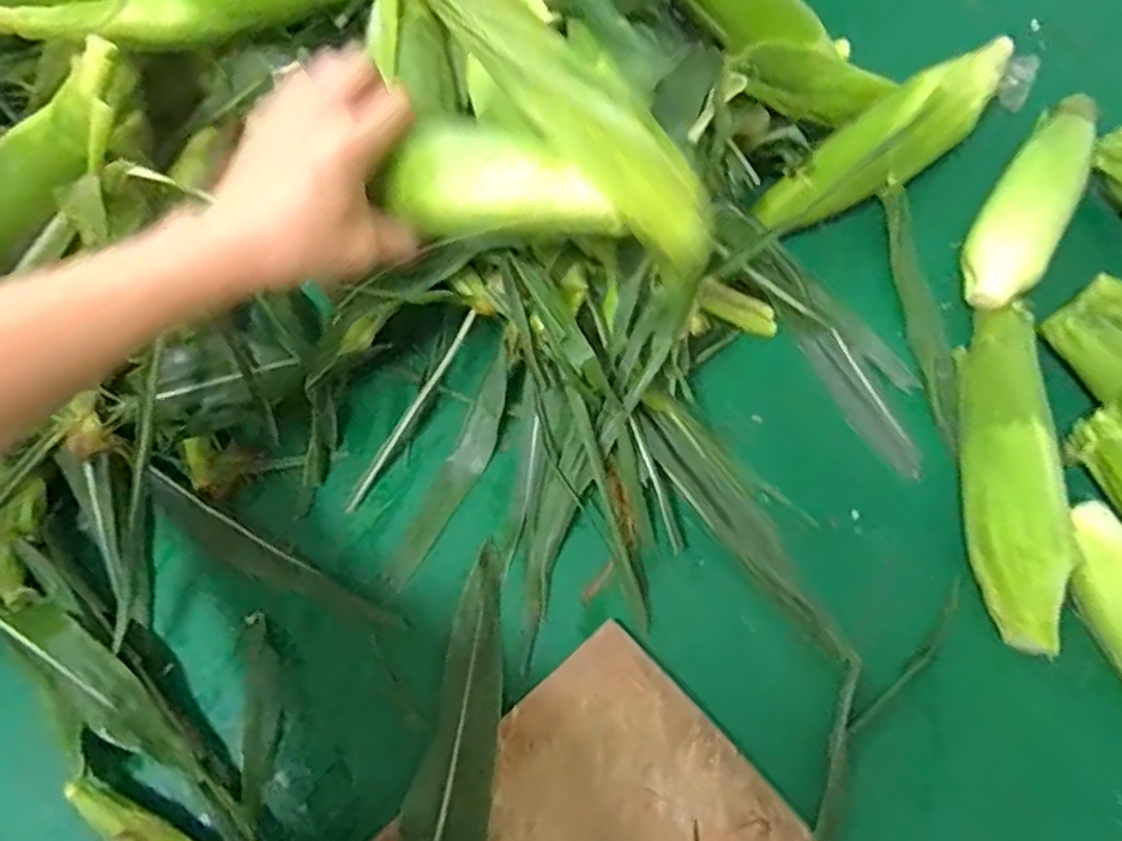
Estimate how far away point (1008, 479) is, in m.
0.472
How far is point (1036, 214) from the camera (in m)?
0.556
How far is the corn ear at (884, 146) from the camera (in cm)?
60.6
